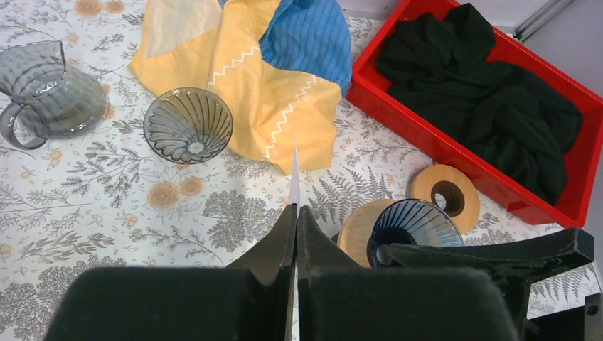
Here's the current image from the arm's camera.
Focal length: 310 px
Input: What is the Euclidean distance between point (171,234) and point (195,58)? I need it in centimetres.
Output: Just about 26.6 centimetres.
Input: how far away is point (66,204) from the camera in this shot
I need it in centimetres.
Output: About 40.8 centimetres from the camera.
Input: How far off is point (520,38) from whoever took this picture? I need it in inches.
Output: I'd say 28.6 inches.
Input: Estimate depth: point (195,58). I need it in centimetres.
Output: It's 46.6 centimetres away.
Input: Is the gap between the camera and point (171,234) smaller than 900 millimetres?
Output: Yes.
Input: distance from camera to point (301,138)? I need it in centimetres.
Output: About 45.1 centimetres.
